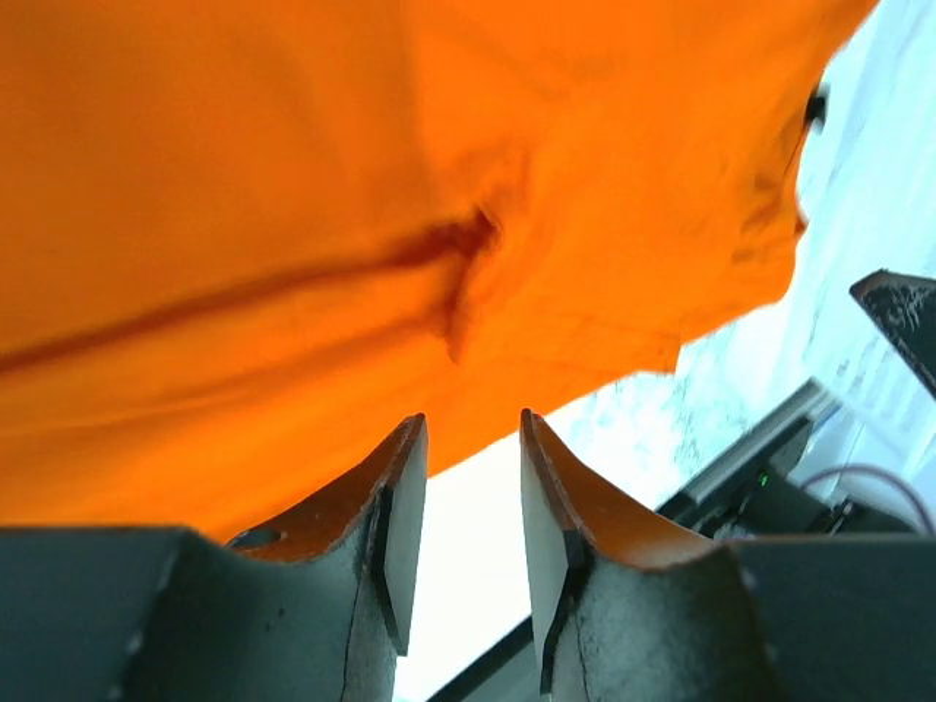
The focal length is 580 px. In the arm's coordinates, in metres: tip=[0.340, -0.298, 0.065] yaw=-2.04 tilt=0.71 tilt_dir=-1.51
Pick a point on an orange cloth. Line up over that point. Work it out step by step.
Orange cloth: pixel (236, 288)
Going straight down, the gripper lands at: (380, 348)
Offset right in the picture: about -0.037 m
Offset up in the picture: about 0.031 m
Picture right, in the arm's axes = (cos(yaw), sin(yaw)) = (cos(-2.04), sin(-2.04)) = (-0.452, -0.892)
Picture up, in the arm's axes = (-sin(yaw), cos(yaw)) = (0.892, -0.452)
Move = offset right * picture right + offset up * picture up = -0.037 * (-0.452, -0.892) + 0.031 * (0.892, -0.452) = (0.044, 0.019) m
Target = tip + move = (0.340, -0.298) + (0.044, 0.019) = (0.384, -0.279) m
Distance to move = sqrt(0.044^2 + 0.019^2) = 0.048 m
Lined up already (within 0.02 m)? 0.048 >= 0.02, so no
